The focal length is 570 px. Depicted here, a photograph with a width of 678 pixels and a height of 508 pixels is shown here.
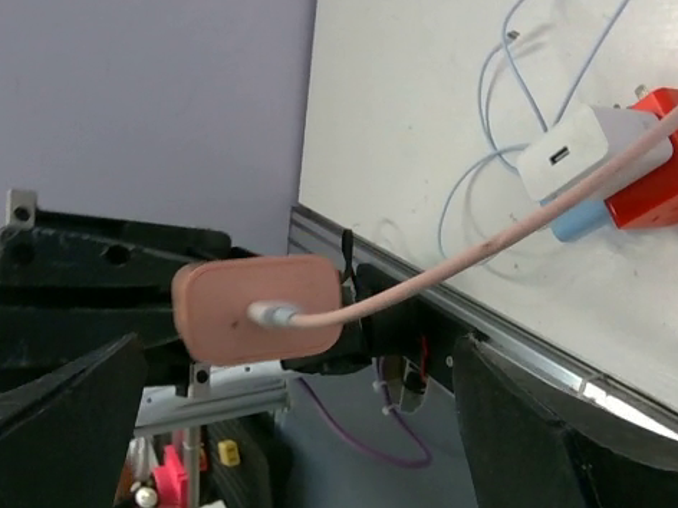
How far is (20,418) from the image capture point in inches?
3.45

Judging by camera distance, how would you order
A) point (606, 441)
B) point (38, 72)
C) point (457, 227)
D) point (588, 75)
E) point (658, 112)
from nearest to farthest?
point (606, 441), point (658, 112), point (588, 75), point (457, 227), point (38, 72)

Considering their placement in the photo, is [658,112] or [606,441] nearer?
[606,441]

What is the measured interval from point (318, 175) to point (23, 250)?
0.59 meters

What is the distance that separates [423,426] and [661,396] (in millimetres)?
267

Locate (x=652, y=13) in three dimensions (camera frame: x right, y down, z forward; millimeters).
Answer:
(203, -156, 377)

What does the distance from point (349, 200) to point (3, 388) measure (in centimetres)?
54.4

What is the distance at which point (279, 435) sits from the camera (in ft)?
3.05

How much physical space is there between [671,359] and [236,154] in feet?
1.87

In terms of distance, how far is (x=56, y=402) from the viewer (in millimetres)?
98

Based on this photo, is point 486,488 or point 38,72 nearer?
point 486,488

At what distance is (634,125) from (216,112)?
0.55m

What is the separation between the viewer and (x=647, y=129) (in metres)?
0.30

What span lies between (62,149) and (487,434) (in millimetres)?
666

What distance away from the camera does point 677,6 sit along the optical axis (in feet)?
1.19

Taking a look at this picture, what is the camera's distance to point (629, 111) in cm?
30.6

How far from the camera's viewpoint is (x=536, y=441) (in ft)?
0.29

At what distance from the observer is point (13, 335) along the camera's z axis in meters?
0.19

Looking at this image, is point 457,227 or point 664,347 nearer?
point 664,347

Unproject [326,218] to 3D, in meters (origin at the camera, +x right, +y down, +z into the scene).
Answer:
(-0.017, -0.047, 0.762)

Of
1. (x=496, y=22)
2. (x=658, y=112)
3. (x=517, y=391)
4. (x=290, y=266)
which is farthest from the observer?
(x=496, y=22)

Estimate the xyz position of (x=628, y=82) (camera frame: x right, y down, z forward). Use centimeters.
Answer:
(19.6, -11.6, 39.3)

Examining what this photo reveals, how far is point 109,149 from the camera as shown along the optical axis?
0.68 metres
